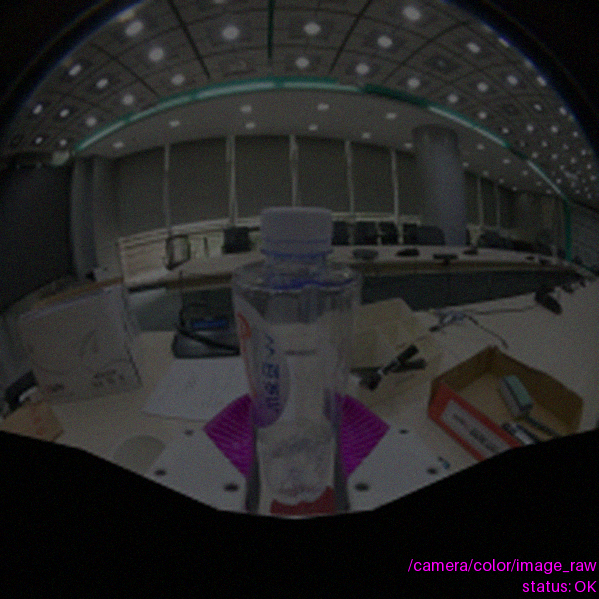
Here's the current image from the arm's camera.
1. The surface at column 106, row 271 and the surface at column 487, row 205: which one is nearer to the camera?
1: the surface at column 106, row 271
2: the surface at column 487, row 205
1
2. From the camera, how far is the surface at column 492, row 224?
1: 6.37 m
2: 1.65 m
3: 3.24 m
1
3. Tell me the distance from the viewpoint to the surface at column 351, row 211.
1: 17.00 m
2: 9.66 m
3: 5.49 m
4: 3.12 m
3
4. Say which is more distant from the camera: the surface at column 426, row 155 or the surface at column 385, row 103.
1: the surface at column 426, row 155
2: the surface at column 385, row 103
1
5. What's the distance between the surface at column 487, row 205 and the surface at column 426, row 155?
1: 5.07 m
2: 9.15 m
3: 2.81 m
1
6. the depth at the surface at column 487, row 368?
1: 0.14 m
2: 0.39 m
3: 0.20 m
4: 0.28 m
2
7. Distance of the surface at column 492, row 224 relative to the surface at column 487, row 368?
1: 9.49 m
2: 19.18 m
1
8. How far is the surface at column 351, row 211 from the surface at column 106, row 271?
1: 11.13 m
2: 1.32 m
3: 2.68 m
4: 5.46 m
4
